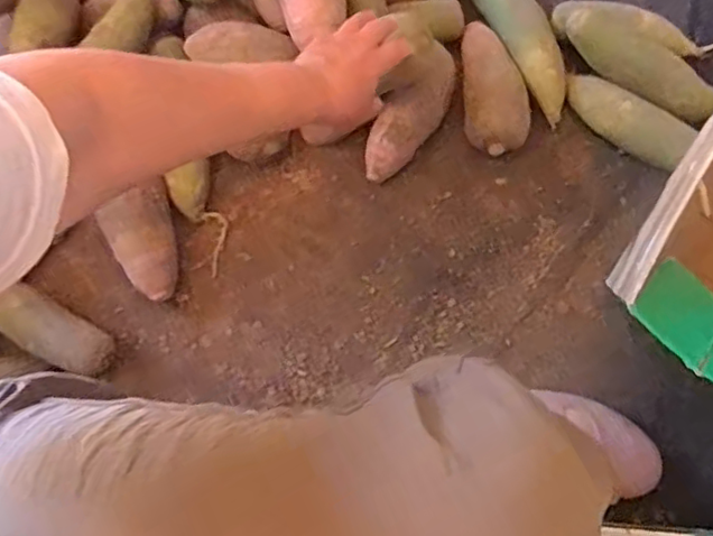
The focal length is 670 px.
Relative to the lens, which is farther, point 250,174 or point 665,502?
point 250,174

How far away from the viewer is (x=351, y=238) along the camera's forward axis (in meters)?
0.776

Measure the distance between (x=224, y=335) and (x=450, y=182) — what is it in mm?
303

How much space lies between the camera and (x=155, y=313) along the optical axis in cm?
77.8

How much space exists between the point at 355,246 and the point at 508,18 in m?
0.324

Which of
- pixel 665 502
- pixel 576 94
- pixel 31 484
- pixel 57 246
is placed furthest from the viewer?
pixel 57 246

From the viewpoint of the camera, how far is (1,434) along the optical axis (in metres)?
0.385

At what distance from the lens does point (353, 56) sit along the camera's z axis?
1.829ft

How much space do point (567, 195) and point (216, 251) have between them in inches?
15.85

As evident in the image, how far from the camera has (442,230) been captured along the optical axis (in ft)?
2.490

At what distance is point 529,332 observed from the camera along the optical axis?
2.369ft

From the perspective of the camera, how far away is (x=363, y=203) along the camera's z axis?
782 millimetres

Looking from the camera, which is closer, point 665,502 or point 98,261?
point 665,502

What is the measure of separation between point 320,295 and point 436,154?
21.2 cm

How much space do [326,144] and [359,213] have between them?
0.091 metres

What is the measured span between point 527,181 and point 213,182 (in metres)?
0.360

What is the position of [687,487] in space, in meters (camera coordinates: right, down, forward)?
(0.337, 0.222, 0.663)

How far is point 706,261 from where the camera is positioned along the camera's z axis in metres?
0.685

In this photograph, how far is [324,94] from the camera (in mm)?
504

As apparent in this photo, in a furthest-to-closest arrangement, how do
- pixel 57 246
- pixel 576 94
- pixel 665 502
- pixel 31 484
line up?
1. pixel 57 246
2. pixel 576 94
3. pixel 665 502
4. pixel 31 484

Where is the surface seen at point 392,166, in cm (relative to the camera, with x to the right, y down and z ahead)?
(4.3, -11.5, 75.0)

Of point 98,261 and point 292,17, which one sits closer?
point 292,17

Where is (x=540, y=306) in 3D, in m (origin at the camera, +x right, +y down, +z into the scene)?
(0.205, 0.042, 0.728)
